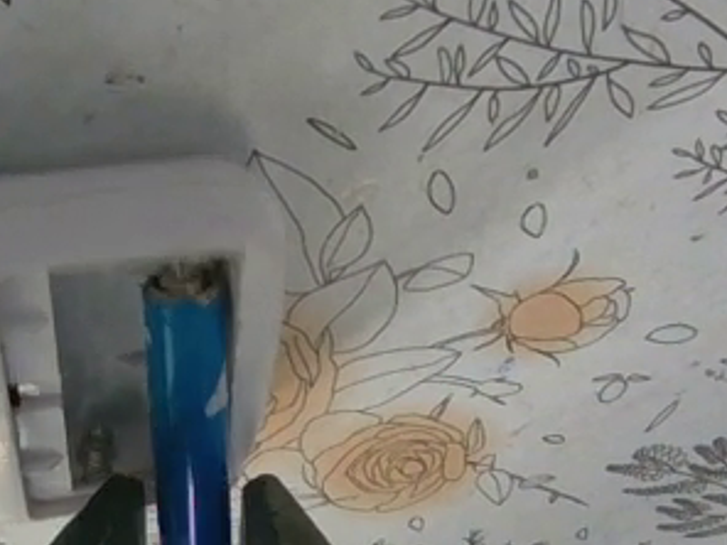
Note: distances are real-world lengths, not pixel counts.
For the log: distance between the point at (x=67, y=413) and the point at (x=590, y=293)? 7.8 cm
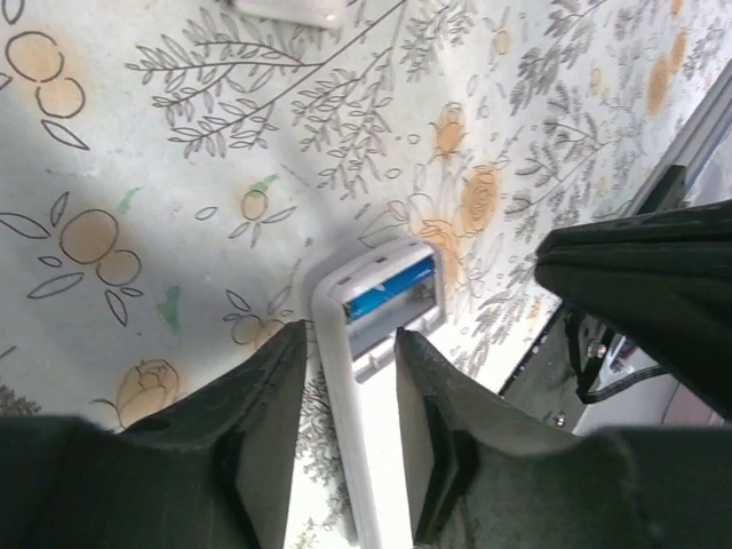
For the log: distance between the point at (x=287, y=191) and the point at (x=142, y=352)? 5.9 cm
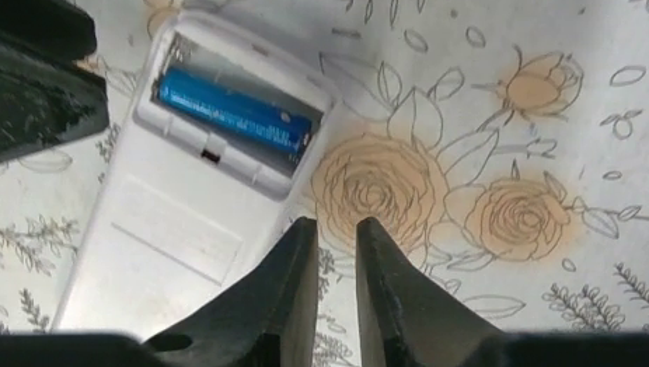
For the log: distance between the point at (x=625, y=327) and the point at (x=581, y=97)? 7.3 cm
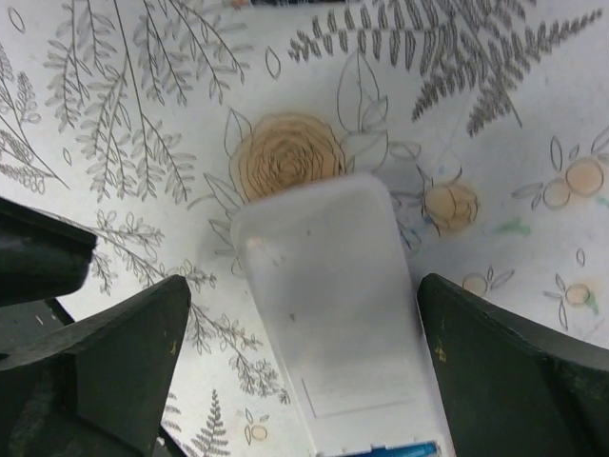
For the log: distance between the point at (x=412, y=205) and the point at (x=383, y=436)? 8.7 cm
